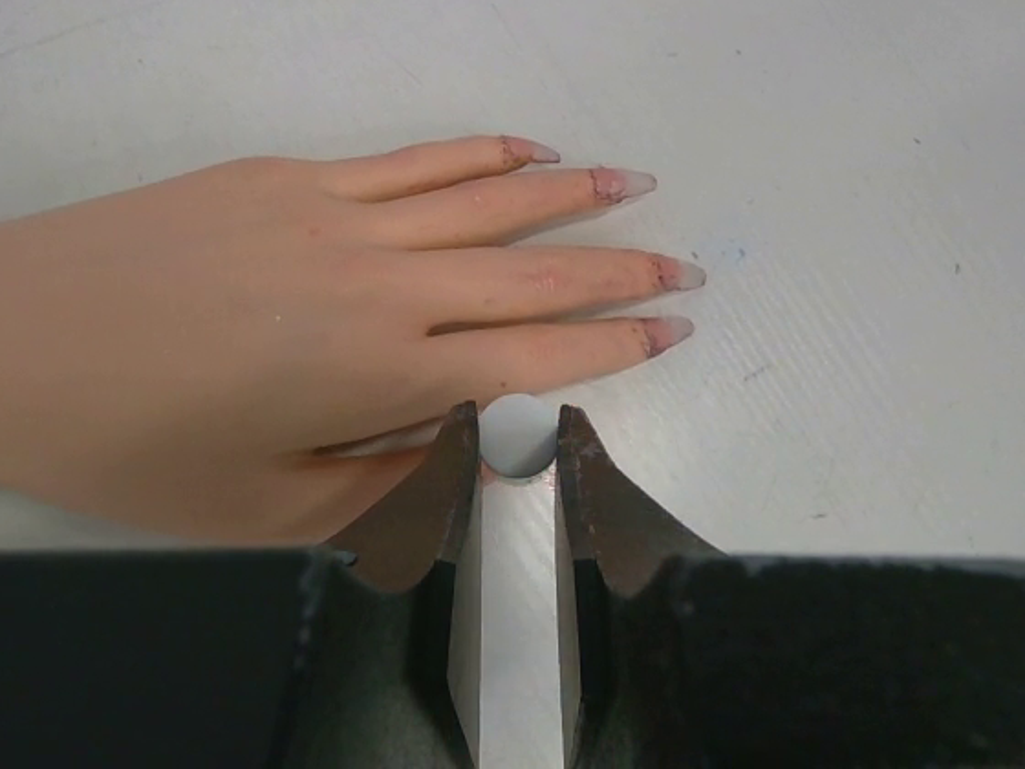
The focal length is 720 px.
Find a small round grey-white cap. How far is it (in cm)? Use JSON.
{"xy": [517, 425], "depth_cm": 12.9}
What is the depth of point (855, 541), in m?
0.200
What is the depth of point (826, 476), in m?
0.204
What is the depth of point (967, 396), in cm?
22.1
